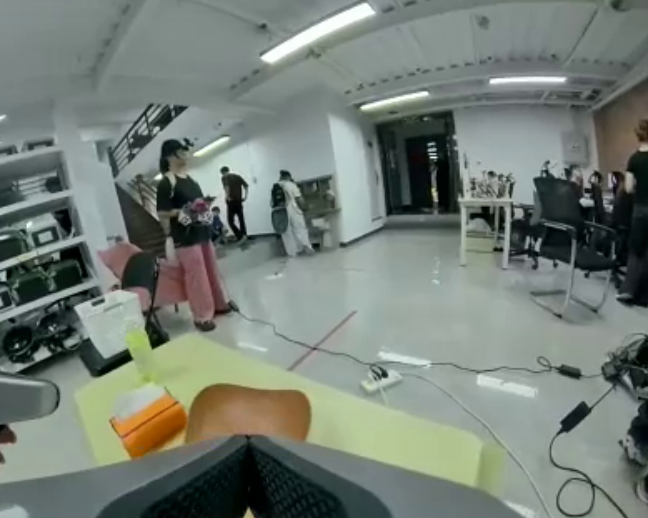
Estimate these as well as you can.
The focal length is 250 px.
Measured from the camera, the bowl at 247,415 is 16.6 in away.
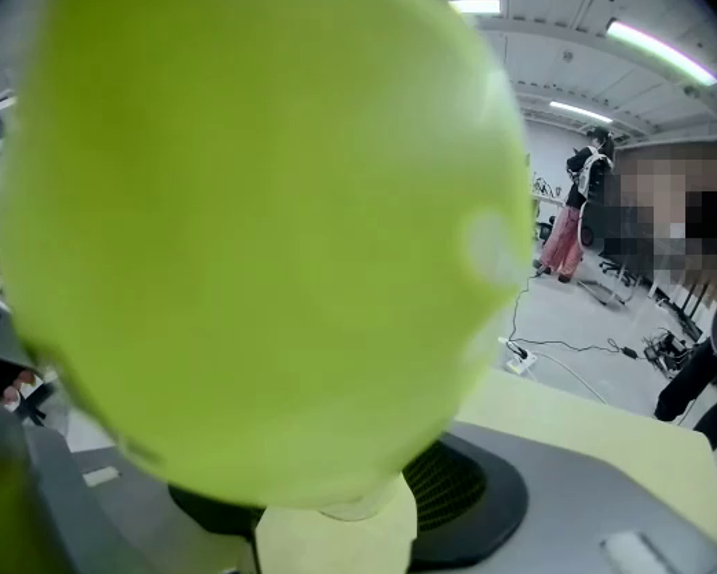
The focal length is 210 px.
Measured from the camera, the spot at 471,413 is 9.8 in away.
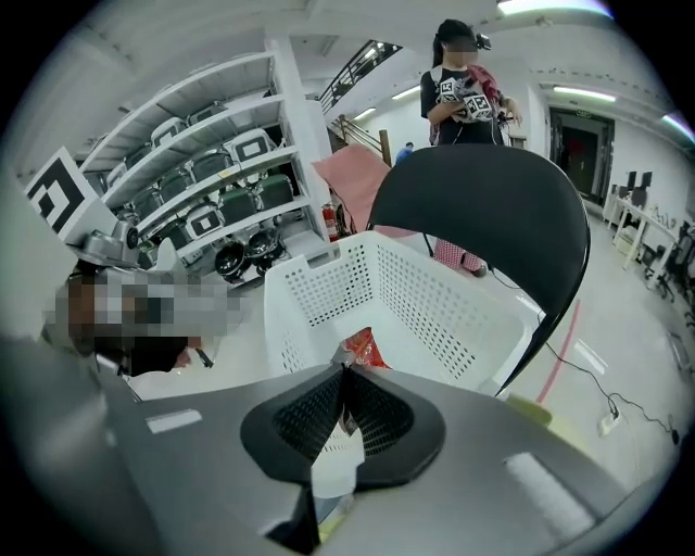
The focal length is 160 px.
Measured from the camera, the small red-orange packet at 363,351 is 4.6 in away.
